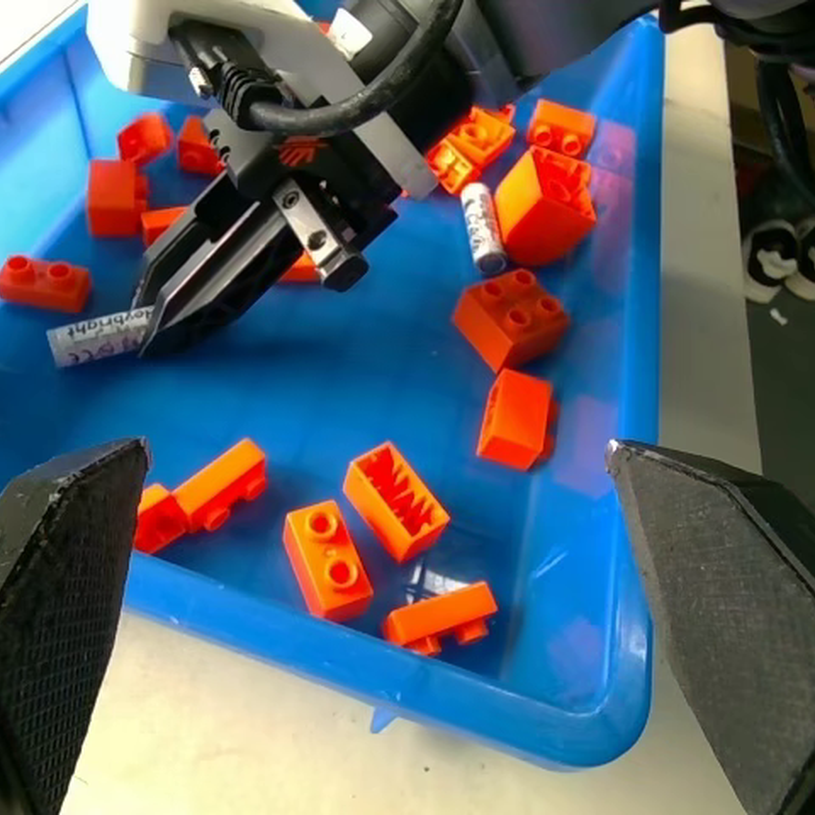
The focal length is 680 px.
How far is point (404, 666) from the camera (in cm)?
13.5
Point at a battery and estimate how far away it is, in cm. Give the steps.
Location: (112, 335)
Edge pixels: (51, 349), (147, 328)
Size in pixels = sqrt((147 - 51)^2 + (349 - 328)^2) = 98 px
True size ≈ 3.1 cm
Distance = focal length * true size / size in pixels = 680 * 3.1 / 98 = 21.5 cm
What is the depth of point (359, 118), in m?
0.138
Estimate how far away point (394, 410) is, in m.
0.234
